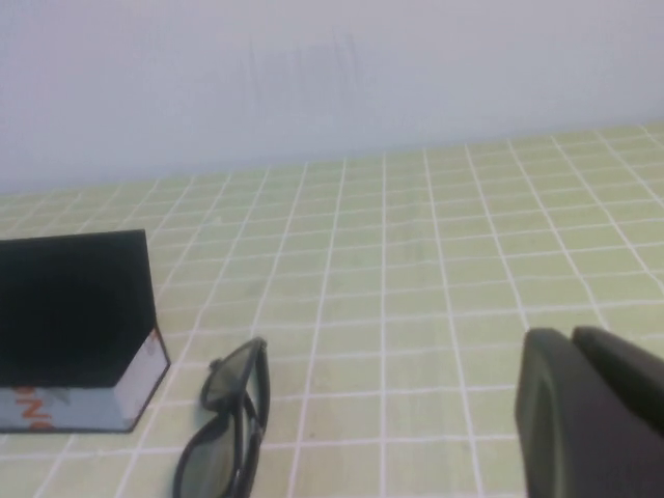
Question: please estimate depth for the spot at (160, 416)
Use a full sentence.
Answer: Along the camera's viewing axis, the spot at (160, 416) is 41.2 cm out.

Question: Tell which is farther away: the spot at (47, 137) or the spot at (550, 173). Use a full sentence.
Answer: In this photo, of the spot at (47, 137) and the spot at (550, 173), the more distant one is the spot at (47, 137).

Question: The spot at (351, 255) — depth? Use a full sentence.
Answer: The camera is separated from the spot at (351, 255) by 56.9 cm.

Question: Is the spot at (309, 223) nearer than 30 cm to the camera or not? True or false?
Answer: False

